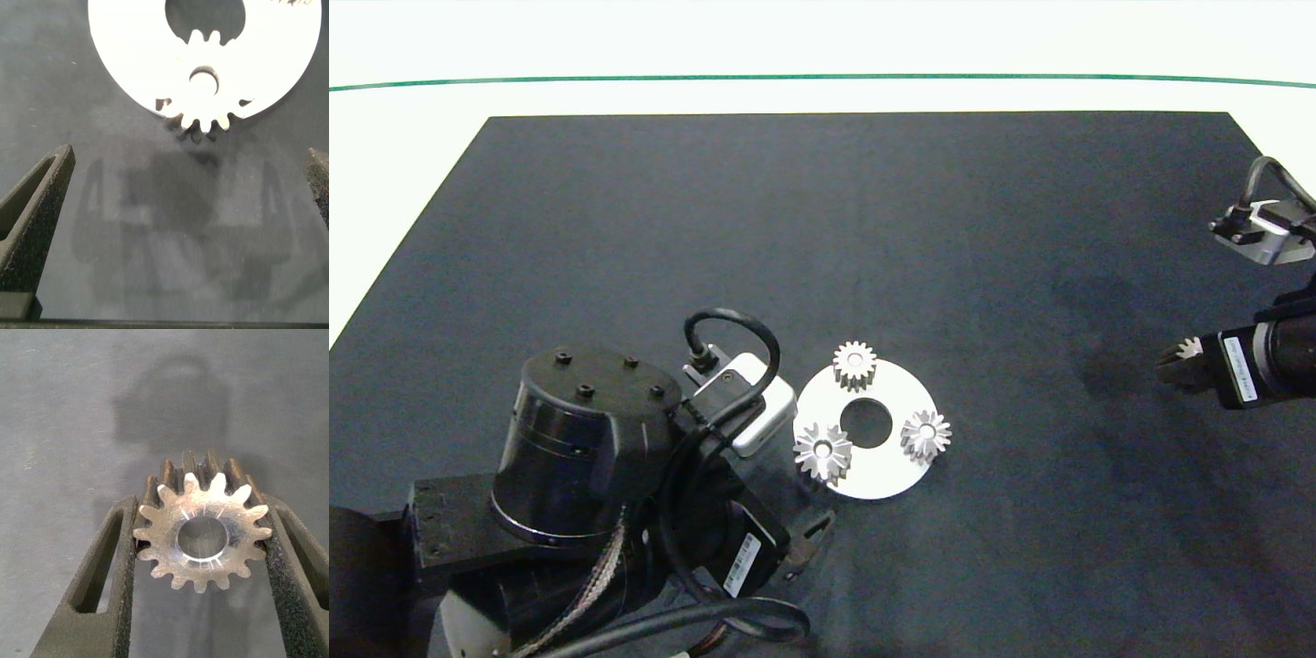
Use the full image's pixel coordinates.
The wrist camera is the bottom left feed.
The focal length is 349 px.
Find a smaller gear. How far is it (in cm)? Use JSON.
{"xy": [199, 535], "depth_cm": 10.7}
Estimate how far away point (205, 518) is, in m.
0.103
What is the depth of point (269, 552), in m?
0.104
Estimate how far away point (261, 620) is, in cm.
22.3
